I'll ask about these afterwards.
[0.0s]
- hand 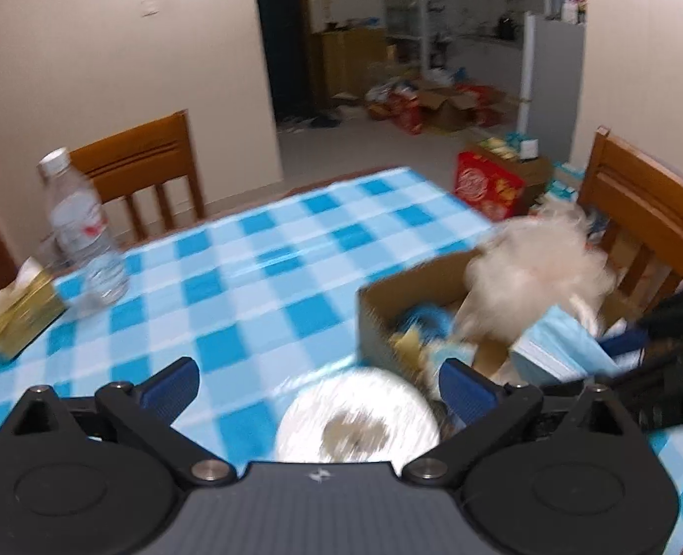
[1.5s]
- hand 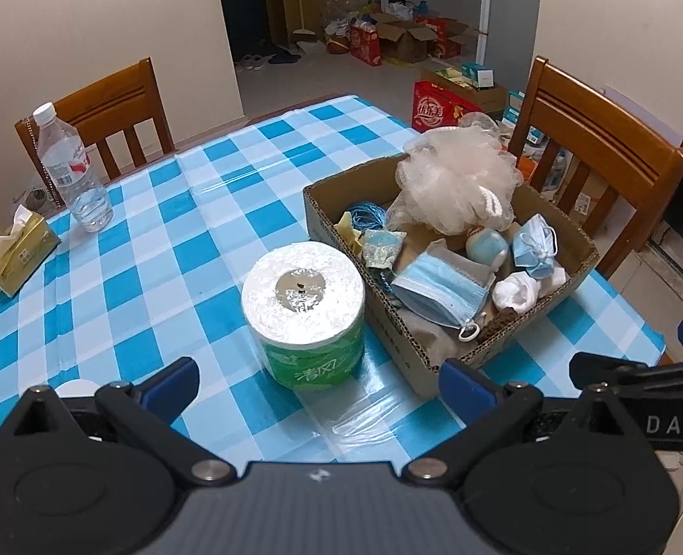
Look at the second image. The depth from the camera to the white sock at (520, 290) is 0.35 m.
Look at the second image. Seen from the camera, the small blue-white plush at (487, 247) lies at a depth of 0.38 m.
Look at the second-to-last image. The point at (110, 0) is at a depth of 1.16 m.
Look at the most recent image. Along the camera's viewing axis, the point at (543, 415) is 0.08 m out.
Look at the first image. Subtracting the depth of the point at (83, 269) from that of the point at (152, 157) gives 0.35 m.
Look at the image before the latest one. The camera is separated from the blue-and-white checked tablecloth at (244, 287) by 0.46 m.
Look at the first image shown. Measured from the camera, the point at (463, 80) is 3.82 m away.
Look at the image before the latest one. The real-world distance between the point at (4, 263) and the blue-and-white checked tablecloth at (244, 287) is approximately 2.09 m.
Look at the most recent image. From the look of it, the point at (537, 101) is 0.65 m from the camera.
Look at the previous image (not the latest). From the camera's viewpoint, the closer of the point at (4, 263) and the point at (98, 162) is the point at (98, 162).
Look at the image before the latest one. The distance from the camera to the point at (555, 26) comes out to 1.43 m.
